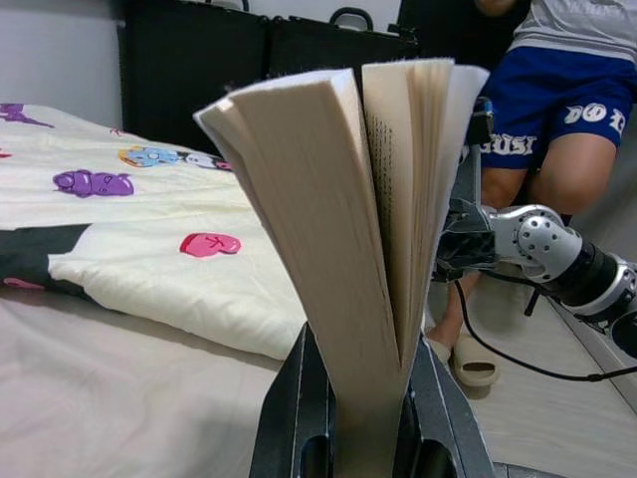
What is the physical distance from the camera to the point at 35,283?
435mm

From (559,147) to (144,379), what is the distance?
38.75 inches

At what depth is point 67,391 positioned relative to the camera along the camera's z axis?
1.096ft

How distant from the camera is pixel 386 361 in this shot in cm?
6.5

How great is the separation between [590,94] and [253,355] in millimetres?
973

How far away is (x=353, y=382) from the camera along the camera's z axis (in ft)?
0.224

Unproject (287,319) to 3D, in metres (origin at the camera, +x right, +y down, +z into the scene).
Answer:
(-0.035, 0.088, 0.419)

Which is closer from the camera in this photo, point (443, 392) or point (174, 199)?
point (443, 392)

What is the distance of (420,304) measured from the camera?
0.205ft

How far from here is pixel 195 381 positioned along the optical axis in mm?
369

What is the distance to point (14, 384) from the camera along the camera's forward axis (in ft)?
1.098

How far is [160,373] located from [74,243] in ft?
0.648

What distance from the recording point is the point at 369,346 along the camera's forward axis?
0.211 ft

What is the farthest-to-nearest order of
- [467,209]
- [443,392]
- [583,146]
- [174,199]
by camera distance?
[583,146]
[174,199]
[467,209]
[443,392]

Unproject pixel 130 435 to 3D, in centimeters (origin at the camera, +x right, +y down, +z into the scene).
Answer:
(-14.9, 15.8, 31.3)

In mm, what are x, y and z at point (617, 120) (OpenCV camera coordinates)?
(671, -255, 907)

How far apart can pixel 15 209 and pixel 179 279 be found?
269 mm

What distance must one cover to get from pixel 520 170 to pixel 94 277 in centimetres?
99.1

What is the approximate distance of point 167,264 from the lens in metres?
0.440

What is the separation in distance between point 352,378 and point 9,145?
894 millimetres

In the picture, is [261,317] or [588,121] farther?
[588,121]

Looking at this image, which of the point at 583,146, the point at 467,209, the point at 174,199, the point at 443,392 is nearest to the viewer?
the point at 443,392

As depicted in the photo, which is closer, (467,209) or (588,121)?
(467,209)
